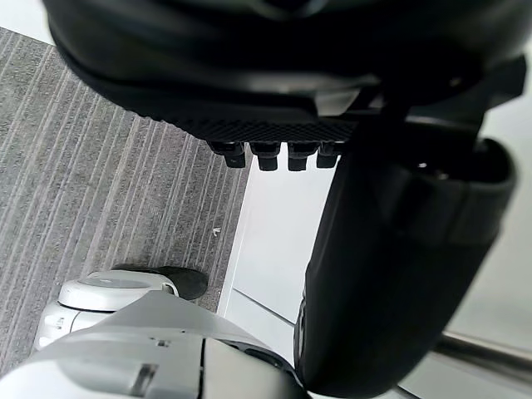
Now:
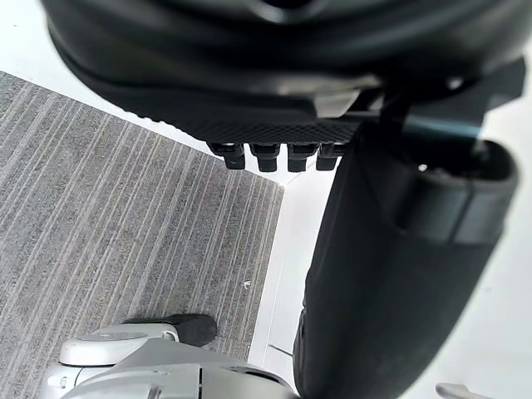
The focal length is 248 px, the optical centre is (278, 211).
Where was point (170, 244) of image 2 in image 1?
[128, 189]
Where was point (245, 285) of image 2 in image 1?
[214, 232]
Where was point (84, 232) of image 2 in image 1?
[32, 175]
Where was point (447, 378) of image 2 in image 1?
hidden
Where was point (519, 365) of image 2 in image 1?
hidden
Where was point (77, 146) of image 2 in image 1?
[19, 83]
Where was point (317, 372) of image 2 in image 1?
on the gripper
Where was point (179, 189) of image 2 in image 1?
[134, 129]
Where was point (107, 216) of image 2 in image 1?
[56, 158]
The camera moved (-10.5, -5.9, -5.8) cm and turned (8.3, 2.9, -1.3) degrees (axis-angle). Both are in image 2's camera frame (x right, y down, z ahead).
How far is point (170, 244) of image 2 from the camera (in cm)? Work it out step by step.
In image 1: (128, 189)
Lens distortion: small
Corrected for the turn = (128, 189) rotated by (-8.3, -2.9, 1.3) degrees = (111, 221)
Parallax in x = 111 − 170 = -59 px
Pixels from centre = 111 − 278 = -167 px
Depth = (focal length × move right − pixels from centre × move ahead) ÷ parallax = (248 × (-10.5) − (-167) × (-5.8)) ÷ (-59) = (-2604 − 968.6) ÷ (-59) = -3572.6 ÷ (-59) = 60.6 cm
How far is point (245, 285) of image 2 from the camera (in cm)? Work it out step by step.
In image 1: (214, 232)
Lens distortion: small
Corrected for the turn = (214, 232) rotated by (-8.3, -2.9, 1.3) degrees = (198, 268)
Parallax in x = 198 − 245 = -47 px
Pixels from centre = 198 − 278 = -80 px
Depth = (focal length × move right − pixels from centre × move ahead) ÷ parallax = (248 × (-10.5) − (-80) × (-5.8)) ÷ (-47) = (-2604 − 464) ÷ (-47) = -3068 ÷ (-47) = 65.3 cm
